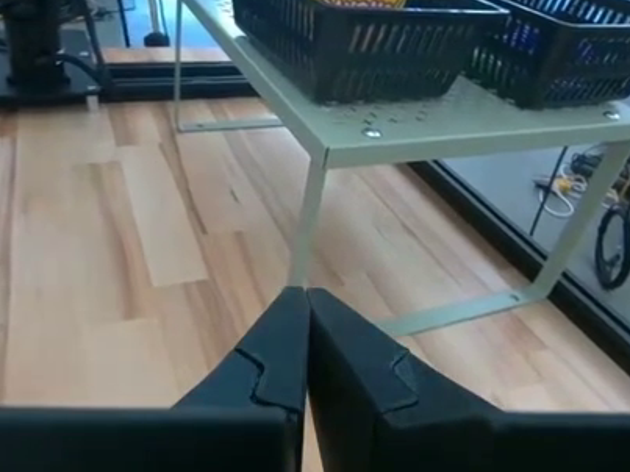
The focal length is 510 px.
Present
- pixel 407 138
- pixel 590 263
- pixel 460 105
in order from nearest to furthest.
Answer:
1. pixel 407 138
2. pixel 460 105
3. pixel 590 263

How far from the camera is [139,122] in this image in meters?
0.536

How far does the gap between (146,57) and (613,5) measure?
1.765ft

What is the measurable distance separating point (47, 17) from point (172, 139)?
0.175m

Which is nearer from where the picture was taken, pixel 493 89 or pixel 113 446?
pixel 113 446

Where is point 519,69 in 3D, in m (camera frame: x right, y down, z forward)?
(0.117, -0.096, 0.301)

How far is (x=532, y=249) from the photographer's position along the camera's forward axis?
43.7 cm

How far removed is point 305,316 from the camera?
3.51 inches

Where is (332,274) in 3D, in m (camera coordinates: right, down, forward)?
(0.012, 0.029, 0.397)

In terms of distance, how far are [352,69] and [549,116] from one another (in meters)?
0.130

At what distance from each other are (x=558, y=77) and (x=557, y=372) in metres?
0.194

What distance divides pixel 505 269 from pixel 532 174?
232.5 centimetres

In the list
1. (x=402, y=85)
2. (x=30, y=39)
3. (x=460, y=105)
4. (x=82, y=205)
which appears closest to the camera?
(x=402, y=85)

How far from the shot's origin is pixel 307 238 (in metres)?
0.268

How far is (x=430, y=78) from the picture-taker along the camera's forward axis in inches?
11.11

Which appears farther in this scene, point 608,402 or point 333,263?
point 333,263

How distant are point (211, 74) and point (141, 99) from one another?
4.03 inches

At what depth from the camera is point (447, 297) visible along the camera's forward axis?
0.399 meters

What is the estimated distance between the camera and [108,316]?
12.65 inches

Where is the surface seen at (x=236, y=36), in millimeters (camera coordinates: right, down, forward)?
(-54, -136, 338)

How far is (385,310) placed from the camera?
37.7 centimetres

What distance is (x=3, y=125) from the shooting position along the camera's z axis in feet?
1.576

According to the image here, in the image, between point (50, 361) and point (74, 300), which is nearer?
point (50, 361)
